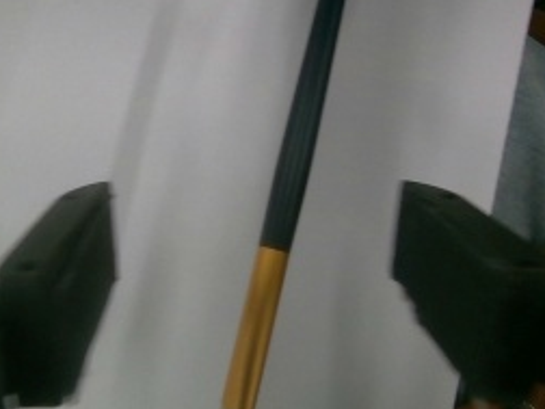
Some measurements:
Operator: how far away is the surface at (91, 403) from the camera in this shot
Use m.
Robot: Approximately 0.149 metres.
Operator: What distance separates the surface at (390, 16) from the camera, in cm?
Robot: Roughly 19.8 centimetres.
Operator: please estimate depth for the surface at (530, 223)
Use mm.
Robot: Estimated at 277 millimetres.
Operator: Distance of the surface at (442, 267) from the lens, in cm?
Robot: It's roughly 8.6 centimetres from the lens.
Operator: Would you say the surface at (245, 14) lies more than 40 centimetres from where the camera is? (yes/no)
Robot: No
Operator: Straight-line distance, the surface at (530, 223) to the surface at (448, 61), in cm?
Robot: ~12.1 centimetres
